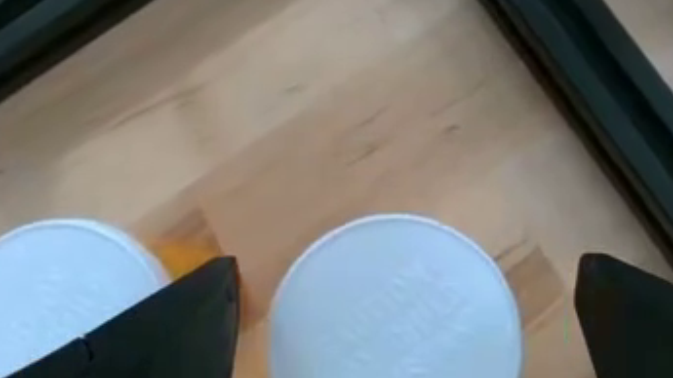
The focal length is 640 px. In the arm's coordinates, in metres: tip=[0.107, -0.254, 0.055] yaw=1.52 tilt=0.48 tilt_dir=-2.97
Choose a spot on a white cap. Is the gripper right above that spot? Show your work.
White cap: at (395, 355)
Where the gripper would land: (419, 278)
Offset right in the picture ≈ -0.003 m
Offset up in the picture ≈ -0.012 m
Picture right, in the arm's axes = (cos(yaw), sin(yaw)) = (cos(1.52), sin(1.52)) = (0.051, 0.999)
Picture up, in the arm's axes = (-sin(yaw), cos(yaw)) = (-0.999, 0.051)
Move = offset right × picture right + offset up × picture up = -0.003 × (0.051, 0.999) + (-0.012) × (-0.999, 0.051) = (0.012, -0.004) m
Target = tip + move = (0.107, -0.254) + (0.012, -0.004) = (0.119, -0.258) m
Length of the move = √(0.012² + (-0.004)²) = 0.013 m
Lined up (within 0.02 m)? 0.013 < 0.02, so yes
